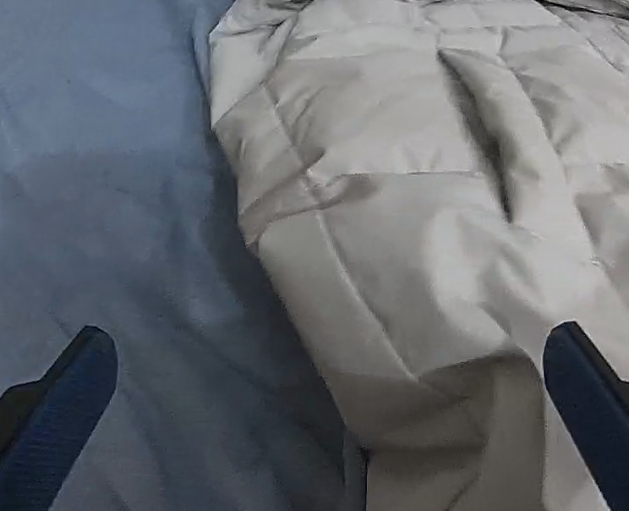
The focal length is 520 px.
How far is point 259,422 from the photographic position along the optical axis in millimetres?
239

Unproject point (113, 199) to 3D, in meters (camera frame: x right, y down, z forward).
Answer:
(-0.117, -0.031, 0.288)

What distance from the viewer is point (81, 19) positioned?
0.35 metres

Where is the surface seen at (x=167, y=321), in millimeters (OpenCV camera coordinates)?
(-75, 35, 261)

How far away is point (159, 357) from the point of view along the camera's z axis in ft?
0.83

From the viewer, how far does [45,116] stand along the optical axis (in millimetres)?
312

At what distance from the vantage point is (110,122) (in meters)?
0.31

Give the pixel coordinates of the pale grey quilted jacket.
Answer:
(496,171)

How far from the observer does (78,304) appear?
0.850 feet

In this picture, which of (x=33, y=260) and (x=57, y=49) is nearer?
(x=33, y=260)

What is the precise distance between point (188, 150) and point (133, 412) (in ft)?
0.51

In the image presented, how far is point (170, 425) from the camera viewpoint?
23.6 centimetres

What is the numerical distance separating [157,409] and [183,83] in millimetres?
208

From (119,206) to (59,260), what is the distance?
0.05 meters

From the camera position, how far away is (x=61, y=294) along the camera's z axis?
260 millimetres

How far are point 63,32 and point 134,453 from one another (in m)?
0.31
